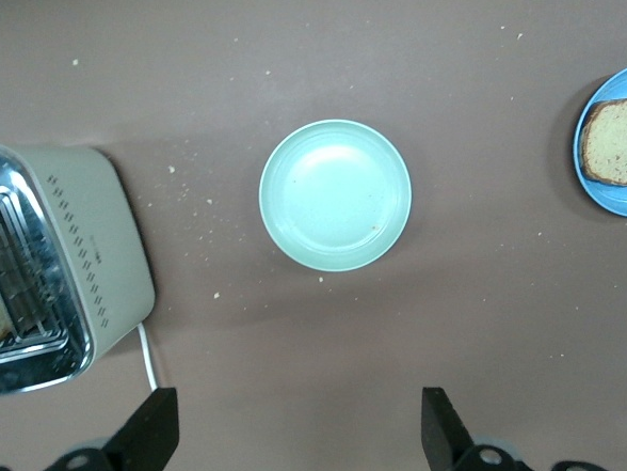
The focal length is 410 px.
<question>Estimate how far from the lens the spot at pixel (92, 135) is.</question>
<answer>55.9 cm or so.</answer>
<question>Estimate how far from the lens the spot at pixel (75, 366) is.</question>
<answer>42.8 cm or so.</answer>
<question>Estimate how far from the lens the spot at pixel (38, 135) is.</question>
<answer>56.1 cm or so.</answer>
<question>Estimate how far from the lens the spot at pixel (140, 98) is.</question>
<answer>54.8 cm or so.</answer>
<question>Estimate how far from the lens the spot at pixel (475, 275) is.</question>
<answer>57.9 cm or so.</answer>
